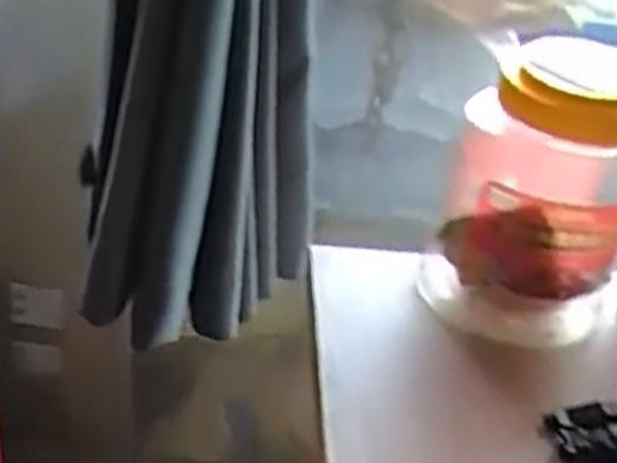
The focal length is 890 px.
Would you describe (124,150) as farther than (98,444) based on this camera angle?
No

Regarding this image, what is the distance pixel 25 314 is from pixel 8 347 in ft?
0.263

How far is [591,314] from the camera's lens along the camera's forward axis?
1.893ft

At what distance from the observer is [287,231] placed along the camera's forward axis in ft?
2.481

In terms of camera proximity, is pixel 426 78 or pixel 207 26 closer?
pixel 207 26

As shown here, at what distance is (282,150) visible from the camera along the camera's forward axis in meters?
0.705

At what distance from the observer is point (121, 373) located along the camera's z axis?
1.244 metres

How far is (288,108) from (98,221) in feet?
0.553

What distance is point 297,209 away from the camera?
2.490 ft

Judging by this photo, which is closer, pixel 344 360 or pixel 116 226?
pixel 344 360

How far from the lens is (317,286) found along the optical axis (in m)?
0.576

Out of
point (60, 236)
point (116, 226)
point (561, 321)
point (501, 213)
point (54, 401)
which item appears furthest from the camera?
point (54, 401)

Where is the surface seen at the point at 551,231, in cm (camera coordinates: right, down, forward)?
(13.6, 0.0, 50.9)

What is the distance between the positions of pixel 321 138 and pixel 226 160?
1.646 ft

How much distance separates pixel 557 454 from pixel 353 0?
0.665 m

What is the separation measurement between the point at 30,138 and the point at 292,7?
0.387 meters

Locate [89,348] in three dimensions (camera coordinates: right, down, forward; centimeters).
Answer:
(-29.9, 16.0, 119.7)

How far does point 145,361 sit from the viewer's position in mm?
1253

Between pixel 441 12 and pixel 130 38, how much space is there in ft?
1.695

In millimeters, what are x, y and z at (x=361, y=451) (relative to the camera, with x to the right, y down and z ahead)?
(27, 114, 465)

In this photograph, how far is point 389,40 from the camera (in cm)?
103.7

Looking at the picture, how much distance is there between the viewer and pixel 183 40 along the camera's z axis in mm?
567

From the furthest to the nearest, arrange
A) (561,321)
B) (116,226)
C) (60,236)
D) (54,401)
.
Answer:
(54,401) → (60,236) → (116,226) → (561,321)
